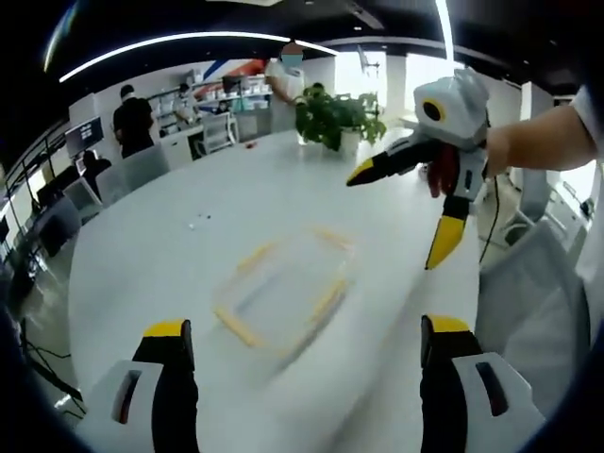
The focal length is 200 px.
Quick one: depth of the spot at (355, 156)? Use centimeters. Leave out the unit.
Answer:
73.0
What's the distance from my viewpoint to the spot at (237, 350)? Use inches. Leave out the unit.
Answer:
8.3
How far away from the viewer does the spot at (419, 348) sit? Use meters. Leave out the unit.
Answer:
0.198
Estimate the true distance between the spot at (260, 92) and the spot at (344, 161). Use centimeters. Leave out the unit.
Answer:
513.8
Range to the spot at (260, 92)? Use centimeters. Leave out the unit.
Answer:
438.5
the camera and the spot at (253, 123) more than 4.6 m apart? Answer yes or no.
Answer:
no
